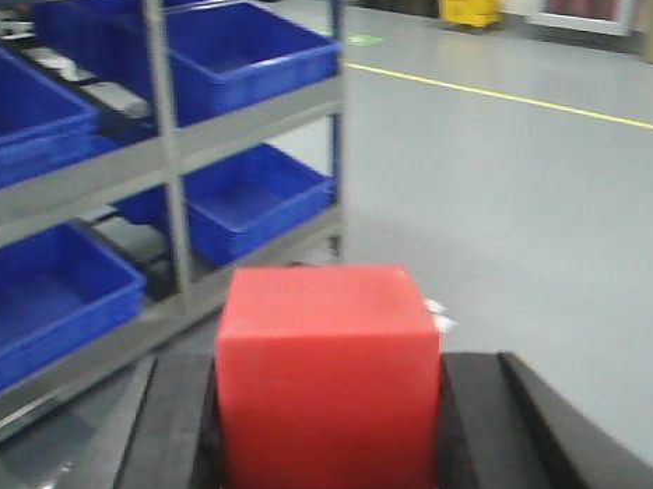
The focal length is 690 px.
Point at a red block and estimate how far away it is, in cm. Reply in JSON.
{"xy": [330, 348], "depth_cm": 10.1}
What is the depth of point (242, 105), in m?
1.59
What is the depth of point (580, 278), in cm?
202.9
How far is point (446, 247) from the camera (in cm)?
218.3
